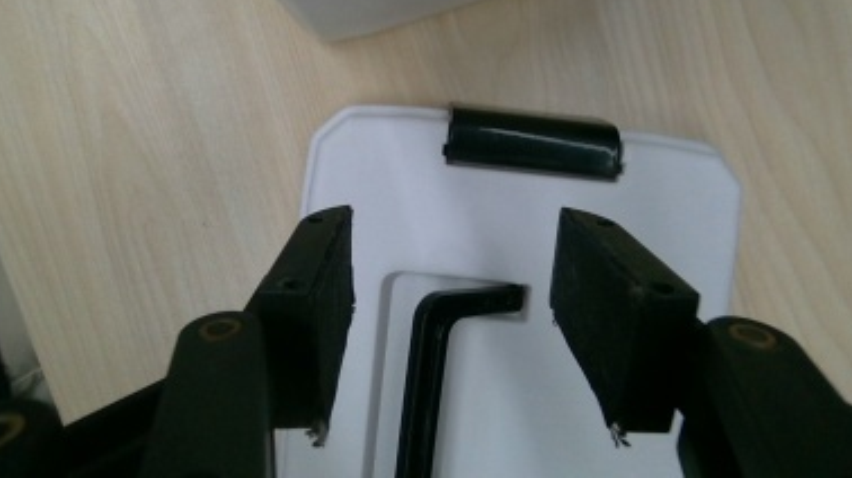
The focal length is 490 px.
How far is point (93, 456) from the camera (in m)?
0.059
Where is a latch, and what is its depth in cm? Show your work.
Pixel: (533, 143)
Opposite edges: (449, 134), (621, 152)
Size in pixels = sqrt((621 - 449)**2 + (152 - 134)**2) = 173 px
True size ~ 6.9 cm
Distance = focal length * true size / size in pixels = 490 * 6.9 / 173 = 19.5 cm
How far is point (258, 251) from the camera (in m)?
0.222
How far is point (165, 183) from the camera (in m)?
0.219
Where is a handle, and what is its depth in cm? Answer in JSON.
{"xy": [440, 359], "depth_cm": 18.9}
